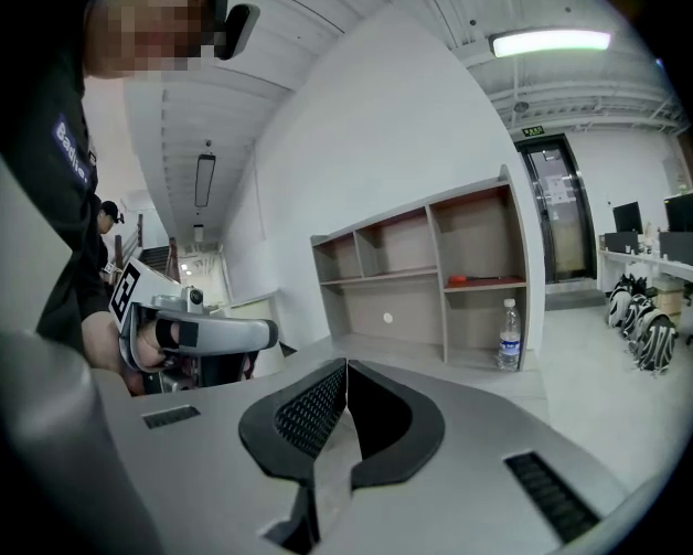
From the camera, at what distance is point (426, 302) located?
65.1 centimetres

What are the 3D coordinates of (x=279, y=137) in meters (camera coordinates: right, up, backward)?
(-0.616, 1.288, -1.202)

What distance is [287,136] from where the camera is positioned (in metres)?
1.125

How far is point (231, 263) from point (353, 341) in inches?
130.62

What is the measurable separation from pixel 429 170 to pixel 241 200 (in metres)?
2.517

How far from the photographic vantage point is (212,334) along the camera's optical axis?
104 mm

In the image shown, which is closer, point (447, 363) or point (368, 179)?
point (447, 363)

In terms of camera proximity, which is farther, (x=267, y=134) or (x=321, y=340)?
(x=267, y=134)

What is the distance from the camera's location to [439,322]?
622 millimetres

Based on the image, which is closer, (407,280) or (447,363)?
(447,363)

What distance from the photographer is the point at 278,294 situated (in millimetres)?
1615

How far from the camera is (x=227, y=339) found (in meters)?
0.108

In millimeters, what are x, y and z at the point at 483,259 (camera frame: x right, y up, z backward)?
(468, 60, -471)

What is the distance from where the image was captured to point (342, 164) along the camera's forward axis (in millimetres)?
816

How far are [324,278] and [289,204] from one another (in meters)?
0.739

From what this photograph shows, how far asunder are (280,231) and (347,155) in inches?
34.17

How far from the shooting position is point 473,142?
0.402 metres

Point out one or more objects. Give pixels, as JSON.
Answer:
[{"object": "water bottle", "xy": [509, 337]}]
